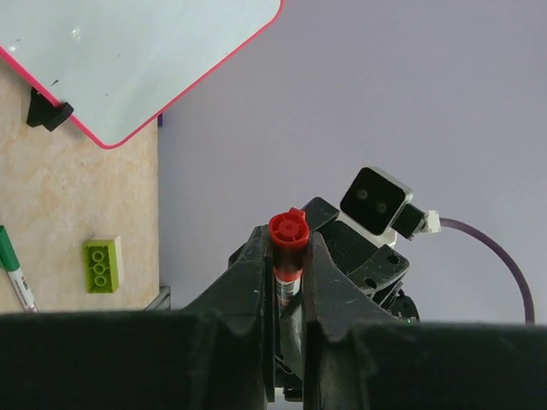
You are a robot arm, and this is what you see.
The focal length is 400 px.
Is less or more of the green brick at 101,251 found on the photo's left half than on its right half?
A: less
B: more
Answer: B
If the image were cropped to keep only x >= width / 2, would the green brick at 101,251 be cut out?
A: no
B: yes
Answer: B
